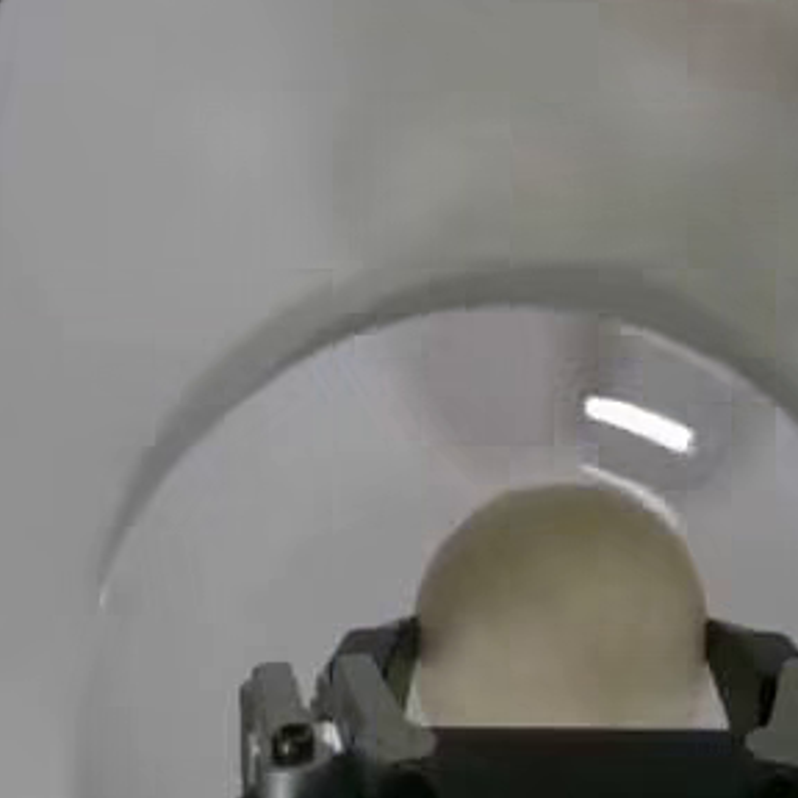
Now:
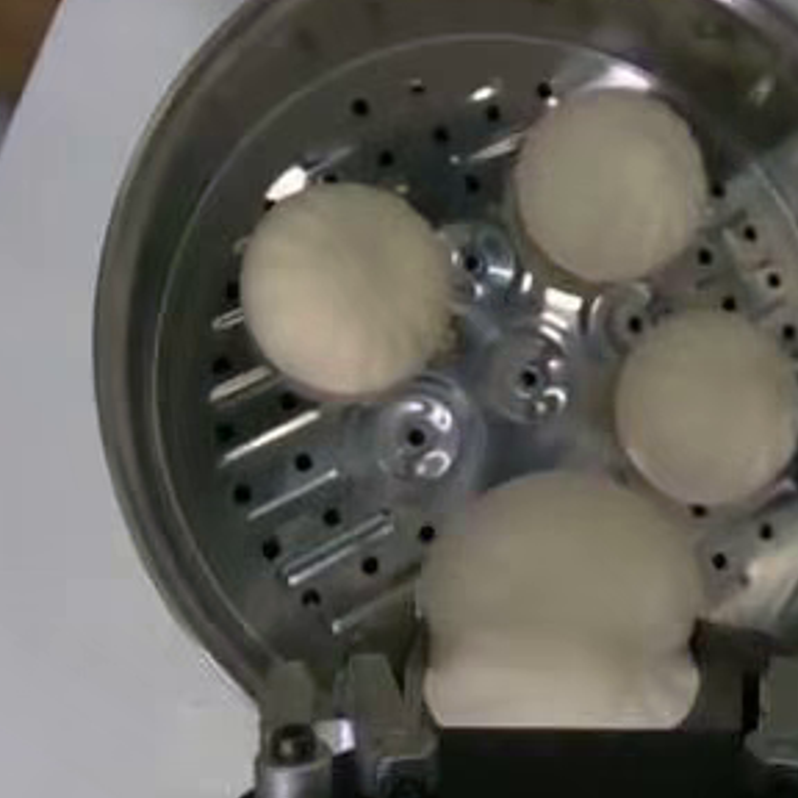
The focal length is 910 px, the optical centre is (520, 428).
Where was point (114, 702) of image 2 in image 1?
[376, 133]
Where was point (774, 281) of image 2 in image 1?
out of view
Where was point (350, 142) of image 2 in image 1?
out of view
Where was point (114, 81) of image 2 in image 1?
out of view
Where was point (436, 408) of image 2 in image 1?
out of view
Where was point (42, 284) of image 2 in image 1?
out of view
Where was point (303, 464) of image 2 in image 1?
out of view
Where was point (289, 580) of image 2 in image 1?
out of view
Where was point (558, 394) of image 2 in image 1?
out of view
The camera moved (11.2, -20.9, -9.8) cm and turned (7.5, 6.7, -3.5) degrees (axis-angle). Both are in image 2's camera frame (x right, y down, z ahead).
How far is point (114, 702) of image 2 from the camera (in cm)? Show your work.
In image 1: (376, 133)
Lens distortion: small
Corrected for the turn = (376, 133) rotated by (-7.5, -6.7, 3.5) degrees = (286, 243)
Shift in y = 243 - 702 = -459 px
Pixels from centre = 243 - 428 = -185 px
Depth = (focal length * move down - pixels from centre * move ahead) / shift = (910 * (-20.9) - (-185) * (-9.8)) / (-459) = (-19019 - 1813) / (-459) = -20832 / (-459) = 45.4 cm
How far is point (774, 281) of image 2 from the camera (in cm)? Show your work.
In image 1: out of view, so can't triangulate
Estimated depth: about 39.3 cm
